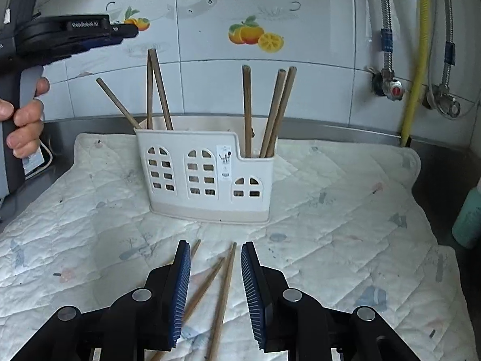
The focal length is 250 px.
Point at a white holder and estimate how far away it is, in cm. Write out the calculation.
Position in the image: (198, 175)
Endpoints: (143, 169), (272, 169)
Apparent span = 272 - 143 = 129 px
Real span ≈ 18.6 cm
Depth = focal length * real span / apparent span = 250 * 18.6 / 129 = 36.0 cm
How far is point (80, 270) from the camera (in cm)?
29.3
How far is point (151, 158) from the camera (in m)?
0.348
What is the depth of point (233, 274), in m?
0.288
